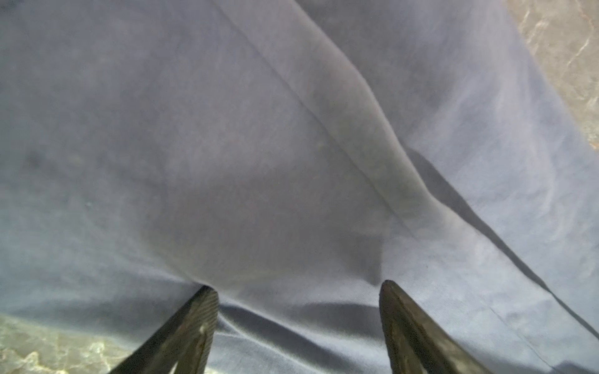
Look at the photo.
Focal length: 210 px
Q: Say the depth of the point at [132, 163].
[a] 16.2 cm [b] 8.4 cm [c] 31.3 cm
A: [b]
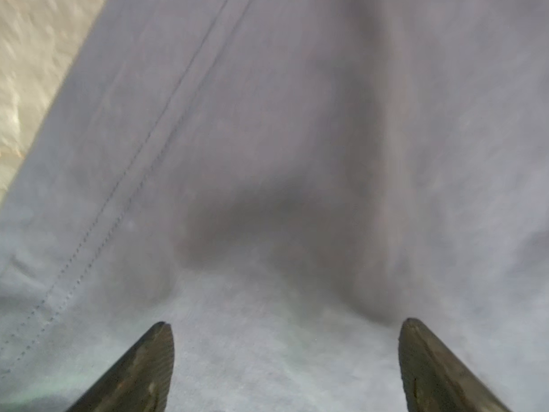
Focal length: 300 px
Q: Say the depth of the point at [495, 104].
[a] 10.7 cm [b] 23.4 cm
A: [a]
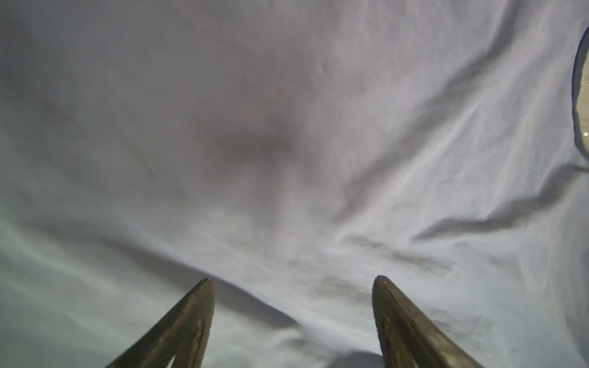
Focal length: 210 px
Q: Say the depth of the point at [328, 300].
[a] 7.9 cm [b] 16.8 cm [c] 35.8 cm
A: [b]
